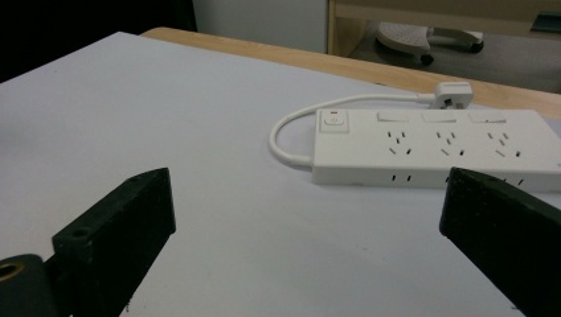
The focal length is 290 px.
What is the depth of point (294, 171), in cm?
28.2
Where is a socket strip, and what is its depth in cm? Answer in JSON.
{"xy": [383, 148], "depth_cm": 25.9}
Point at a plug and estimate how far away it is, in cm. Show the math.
Location: (453, 93)
Opposite edges: (435, 95), (471, 95)
Size in pixels = 471 − 435 = 36 px
Actual size ≈ 3.6 cm
Distance = focal length × actual size ÷ size in pixels = 290 × 3.6 ÷ 36 = 29.0 cm
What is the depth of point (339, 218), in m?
0.238
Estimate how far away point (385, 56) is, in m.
1.765
